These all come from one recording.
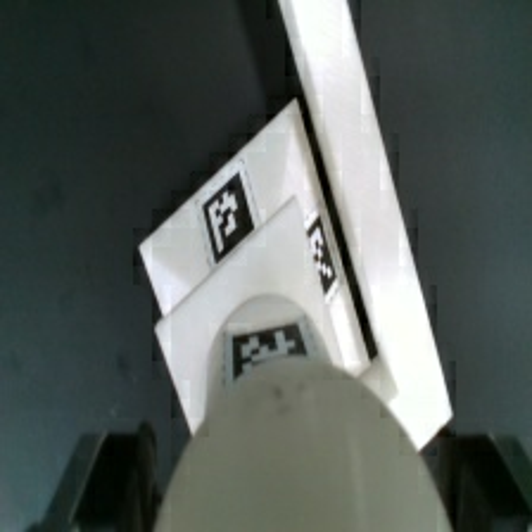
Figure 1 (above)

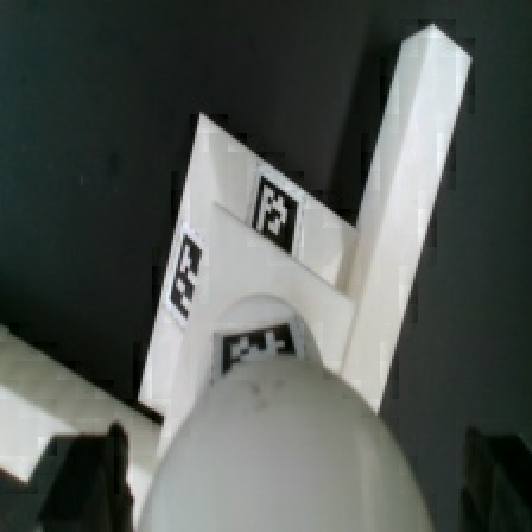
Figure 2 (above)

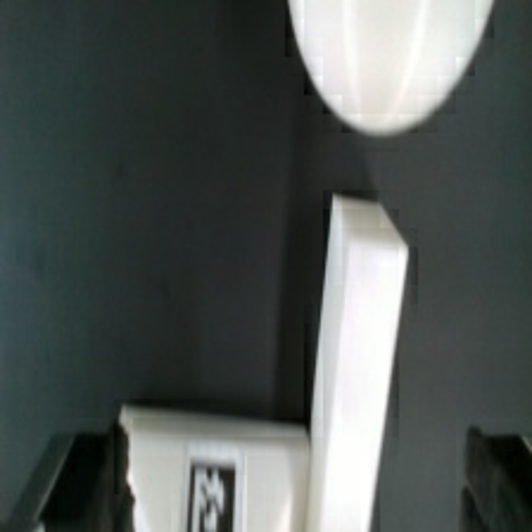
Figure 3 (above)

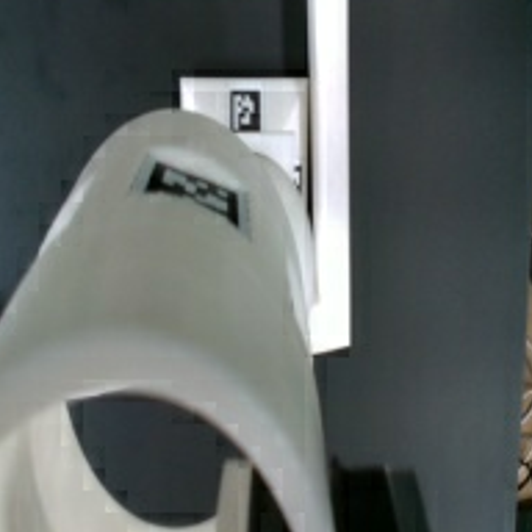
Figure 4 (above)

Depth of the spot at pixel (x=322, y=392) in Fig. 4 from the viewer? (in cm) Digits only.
34.0

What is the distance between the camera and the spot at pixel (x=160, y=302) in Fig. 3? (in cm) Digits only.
16.3

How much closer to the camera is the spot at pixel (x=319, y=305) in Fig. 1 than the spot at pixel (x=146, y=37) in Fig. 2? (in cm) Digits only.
5.0

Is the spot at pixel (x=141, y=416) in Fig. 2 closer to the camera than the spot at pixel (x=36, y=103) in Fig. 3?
No

